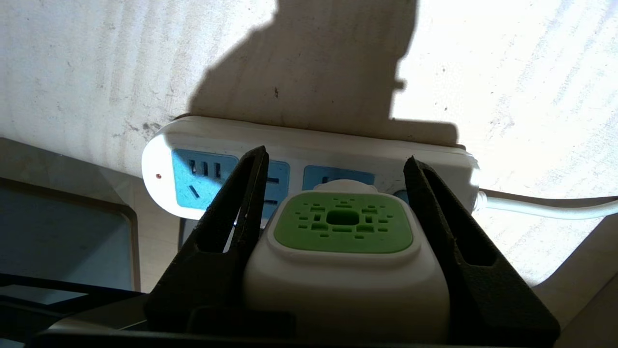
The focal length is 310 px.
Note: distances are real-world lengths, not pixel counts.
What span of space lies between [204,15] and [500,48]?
0.527 feet

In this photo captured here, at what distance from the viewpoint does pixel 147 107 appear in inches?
7.71

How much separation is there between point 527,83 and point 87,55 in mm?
255

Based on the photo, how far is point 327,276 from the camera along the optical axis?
0.235 ft

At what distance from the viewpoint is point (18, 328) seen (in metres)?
0.30

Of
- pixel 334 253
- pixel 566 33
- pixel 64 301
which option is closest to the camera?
pixel 334 253

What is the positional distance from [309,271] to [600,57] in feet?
0.64

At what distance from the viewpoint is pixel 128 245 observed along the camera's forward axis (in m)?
1.20

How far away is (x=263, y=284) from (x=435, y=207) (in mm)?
56

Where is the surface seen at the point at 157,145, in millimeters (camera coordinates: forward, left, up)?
(175, 87, 16)

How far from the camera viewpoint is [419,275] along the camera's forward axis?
0.237 feet

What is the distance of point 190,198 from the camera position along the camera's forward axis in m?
0.18

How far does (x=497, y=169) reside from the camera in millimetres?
193

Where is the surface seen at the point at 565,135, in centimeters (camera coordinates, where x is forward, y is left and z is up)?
(18.1, -14.8, 2.2)

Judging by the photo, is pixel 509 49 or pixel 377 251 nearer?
pixel 377 251

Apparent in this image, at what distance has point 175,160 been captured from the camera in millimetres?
176

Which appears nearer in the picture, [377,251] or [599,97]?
[377,251]

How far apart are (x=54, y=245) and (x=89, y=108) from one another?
109.8 cm

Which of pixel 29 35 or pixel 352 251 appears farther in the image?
pixel 29 35

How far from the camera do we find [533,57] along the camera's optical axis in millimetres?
164

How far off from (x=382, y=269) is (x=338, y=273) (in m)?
0.01

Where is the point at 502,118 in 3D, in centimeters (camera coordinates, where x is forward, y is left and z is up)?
(17.9, -11.1, 3.2)

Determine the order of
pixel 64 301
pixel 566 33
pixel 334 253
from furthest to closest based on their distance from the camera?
pixel 64 301
pixel 566 33
pixel 334 253
